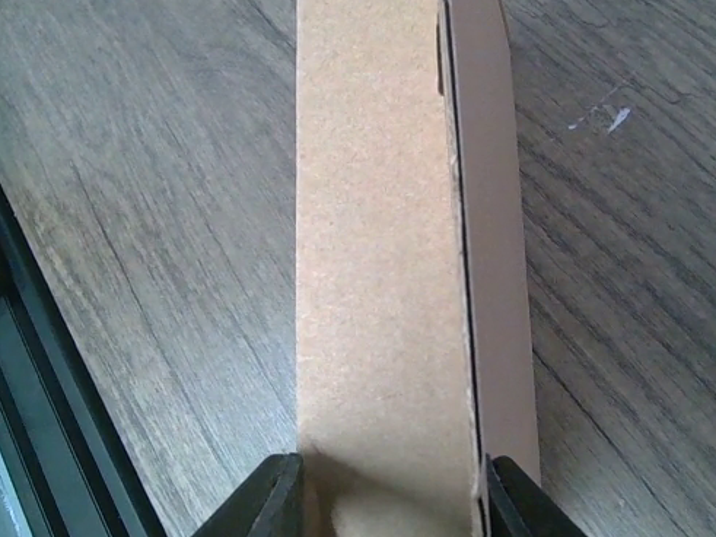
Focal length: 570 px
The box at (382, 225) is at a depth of 10 centimeters.
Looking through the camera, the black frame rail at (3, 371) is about 31 centimeters away.
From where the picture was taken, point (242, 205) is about 28 centimeters away.
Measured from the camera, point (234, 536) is 7 centimeters away.
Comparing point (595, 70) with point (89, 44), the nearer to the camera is point (595, 70).
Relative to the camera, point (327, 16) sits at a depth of 11 centimeters.
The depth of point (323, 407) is 9 centimeters.
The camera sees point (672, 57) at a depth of 22 centimeters.
